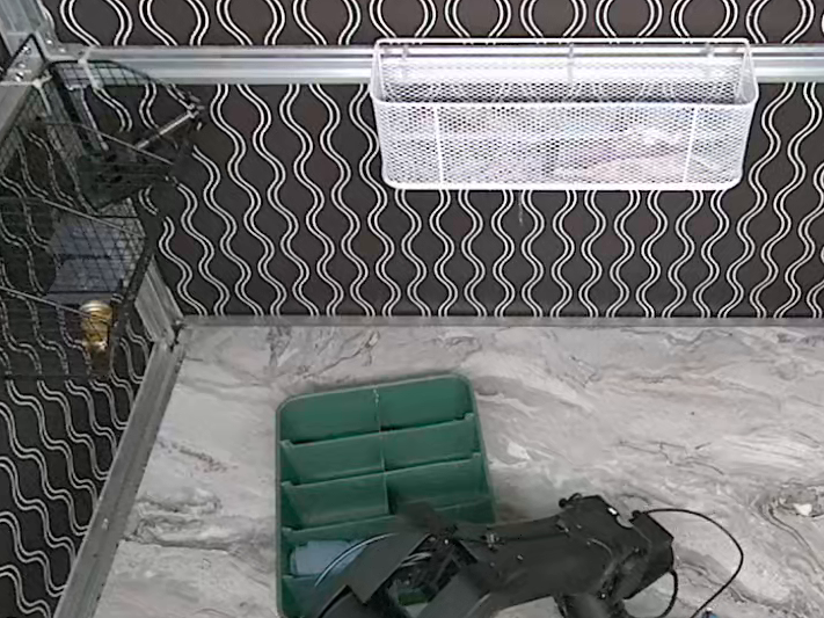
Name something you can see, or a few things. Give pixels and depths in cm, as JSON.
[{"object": "white wire basket", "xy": [442, 125], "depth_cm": 87.4}, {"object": "small brass object", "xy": [94, 315], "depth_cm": 83.1}, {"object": "black wire basket", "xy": [45, 248], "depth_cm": 93.9}]
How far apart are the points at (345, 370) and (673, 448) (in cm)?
45.2
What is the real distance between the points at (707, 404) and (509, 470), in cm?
28.5
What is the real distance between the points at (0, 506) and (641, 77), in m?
0.813
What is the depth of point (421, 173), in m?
0.912
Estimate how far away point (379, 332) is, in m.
1.225
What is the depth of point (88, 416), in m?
1.079
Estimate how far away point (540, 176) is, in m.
0.928
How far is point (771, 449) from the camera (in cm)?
110.3
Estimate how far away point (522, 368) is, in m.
1.183
